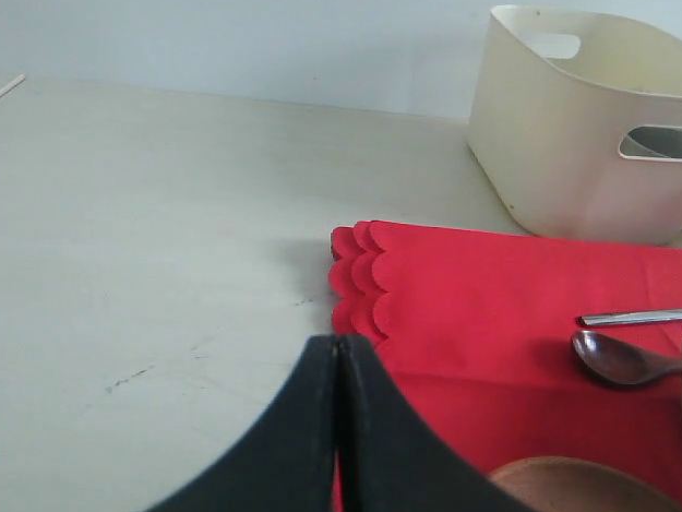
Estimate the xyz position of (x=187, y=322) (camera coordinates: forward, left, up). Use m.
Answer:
(0.361, 0.103, -0.044)

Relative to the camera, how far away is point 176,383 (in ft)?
1.057

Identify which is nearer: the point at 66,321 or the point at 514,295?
the point at 66,321

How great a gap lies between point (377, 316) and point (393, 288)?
2.7 cm

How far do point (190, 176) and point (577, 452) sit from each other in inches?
15.22

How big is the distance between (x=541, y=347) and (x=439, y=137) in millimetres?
332

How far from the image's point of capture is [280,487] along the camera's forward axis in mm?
65

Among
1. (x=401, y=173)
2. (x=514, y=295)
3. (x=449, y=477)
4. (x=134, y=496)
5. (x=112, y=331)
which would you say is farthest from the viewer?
(x=401, y=173)

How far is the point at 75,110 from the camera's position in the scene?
59.2 cm

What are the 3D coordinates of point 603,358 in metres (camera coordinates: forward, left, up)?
(0.351, -0.168, -0.065)

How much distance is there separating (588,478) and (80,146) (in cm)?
50.8

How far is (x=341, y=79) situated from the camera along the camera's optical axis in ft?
2.123

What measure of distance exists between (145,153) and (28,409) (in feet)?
0.982

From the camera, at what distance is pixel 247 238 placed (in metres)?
0.440

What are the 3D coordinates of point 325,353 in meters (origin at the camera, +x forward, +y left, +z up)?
(0.105, 0.003, -0.019)

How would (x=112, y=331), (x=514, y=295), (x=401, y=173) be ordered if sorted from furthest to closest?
(x=401, y=173), (x=514, y=295), (x=112, y=331)

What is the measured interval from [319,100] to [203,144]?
176mm

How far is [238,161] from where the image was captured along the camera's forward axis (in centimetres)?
53.9

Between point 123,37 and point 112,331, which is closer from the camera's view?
point 112,331

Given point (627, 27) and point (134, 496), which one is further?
point (627, 27)

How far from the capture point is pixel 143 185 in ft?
1.601

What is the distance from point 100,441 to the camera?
290 mm

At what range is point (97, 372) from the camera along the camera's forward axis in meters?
0.323
